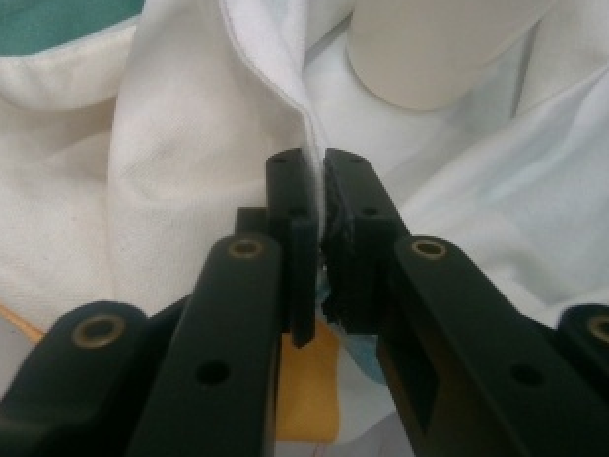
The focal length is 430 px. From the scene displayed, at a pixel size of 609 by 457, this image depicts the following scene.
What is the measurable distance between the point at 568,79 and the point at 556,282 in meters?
0.10

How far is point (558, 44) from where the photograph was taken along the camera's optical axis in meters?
0.20

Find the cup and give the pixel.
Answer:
[446, 40]

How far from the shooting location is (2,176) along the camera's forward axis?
0.443 ft

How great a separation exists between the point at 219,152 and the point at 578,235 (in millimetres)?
165

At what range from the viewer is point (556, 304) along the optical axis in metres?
0.18

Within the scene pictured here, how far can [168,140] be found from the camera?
0.14m

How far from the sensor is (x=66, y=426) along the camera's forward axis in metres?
0.05

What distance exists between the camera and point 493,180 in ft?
0.65

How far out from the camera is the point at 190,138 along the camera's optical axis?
0.454 feet

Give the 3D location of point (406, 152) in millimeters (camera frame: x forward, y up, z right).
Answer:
(203, 36, 48)

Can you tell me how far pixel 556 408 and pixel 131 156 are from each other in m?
0.13

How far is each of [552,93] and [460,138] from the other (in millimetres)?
46

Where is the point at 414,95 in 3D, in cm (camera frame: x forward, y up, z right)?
(19.9, 6.1, 5.1)

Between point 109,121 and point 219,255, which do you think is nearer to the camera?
point 219,255

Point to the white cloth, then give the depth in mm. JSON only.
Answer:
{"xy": [162, 188], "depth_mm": 135}

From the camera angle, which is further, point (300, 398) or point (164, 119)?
point (164, 119)

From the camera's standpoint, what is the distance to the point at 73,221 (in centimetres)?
13.8

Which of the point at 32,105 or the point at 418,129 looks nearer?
the point at 32,105
